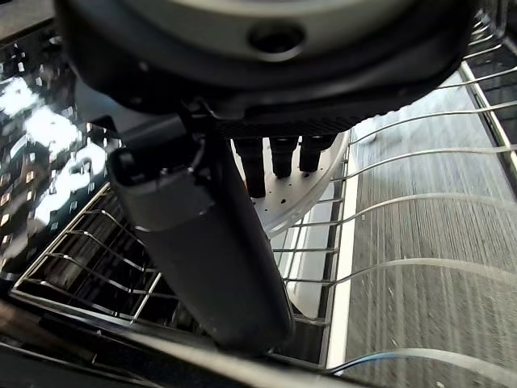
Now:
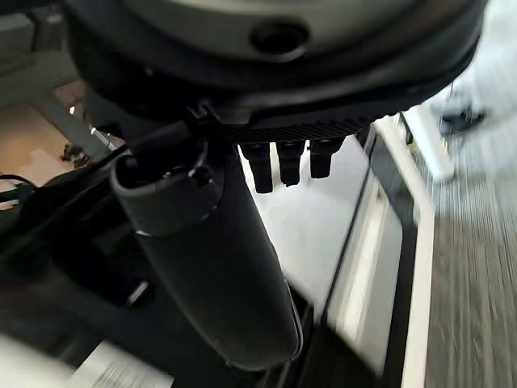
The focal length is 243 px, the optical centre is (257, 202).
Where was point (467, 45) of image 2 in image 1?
on the gripper
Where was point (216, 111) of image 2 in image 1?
on the gripper
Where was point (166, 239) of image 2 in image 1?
on the gripper
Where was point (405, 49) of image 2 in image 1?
on the gripper
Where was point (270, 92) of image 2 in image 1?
on the gripper
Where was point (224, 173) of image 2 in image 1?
on the gripper
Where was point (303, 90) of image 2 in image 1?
on the gripper
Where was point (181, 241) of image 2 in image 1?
on the gripper
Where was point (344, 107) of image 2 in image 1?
on the gripper
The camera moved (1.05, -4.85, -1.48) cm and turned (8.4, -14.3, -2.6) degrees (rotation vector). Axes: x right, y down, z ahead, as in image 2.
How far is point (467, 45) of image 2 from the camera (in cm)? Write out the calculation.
In image 1: it moves with the camera, so can't triangulate
Depth ≈ 5.0 cm
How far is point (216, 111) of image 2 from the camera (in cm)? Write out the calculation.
In image 1: it moves with the camera, so can't triangulate
Depth ≈ 5.6 cm
